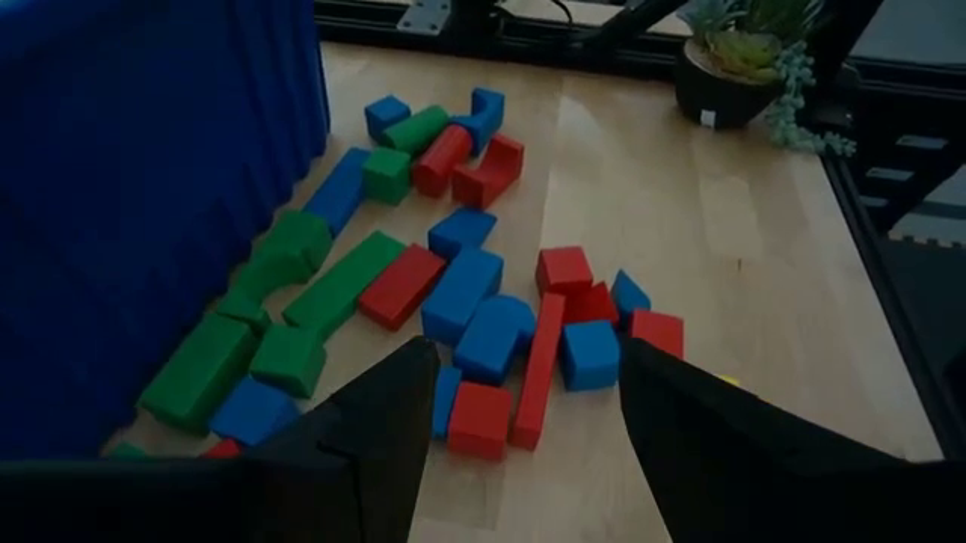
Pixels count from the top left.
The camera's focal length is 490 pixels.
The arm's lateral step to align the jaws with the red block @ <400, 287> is 6.7 centimetres to the left.
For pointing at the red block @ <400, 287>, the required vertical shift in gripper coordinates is down.
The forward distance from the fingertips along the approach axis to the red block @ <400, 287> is 20.3 centimetres.
